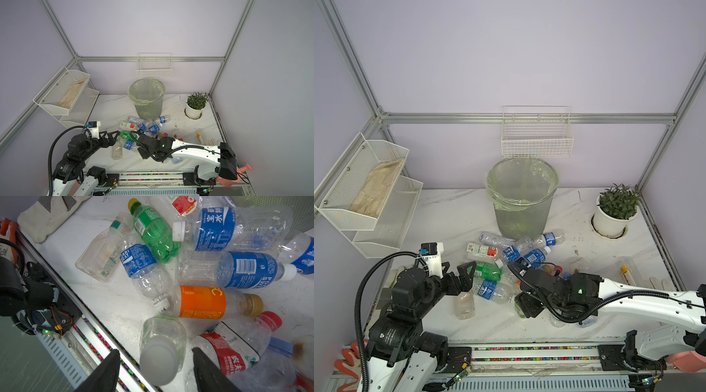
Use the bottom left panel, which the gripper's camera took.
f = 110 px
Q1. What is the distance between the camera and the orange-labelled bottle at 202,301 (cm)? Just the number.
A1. 18.6

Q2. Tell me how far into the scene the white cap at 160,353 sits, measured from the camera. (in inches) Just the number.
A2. 3.5

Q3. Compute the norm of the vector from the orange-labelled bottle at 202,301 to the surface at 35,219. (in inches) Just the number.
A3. 20.1

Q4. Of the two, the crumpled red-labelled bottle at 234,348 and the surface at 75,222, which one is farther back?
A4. surface at 75,222

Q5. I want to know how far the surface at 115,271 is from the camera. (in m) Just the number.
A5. 0.283

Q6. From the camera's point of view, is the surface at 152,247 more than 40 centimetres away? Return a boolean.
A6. False

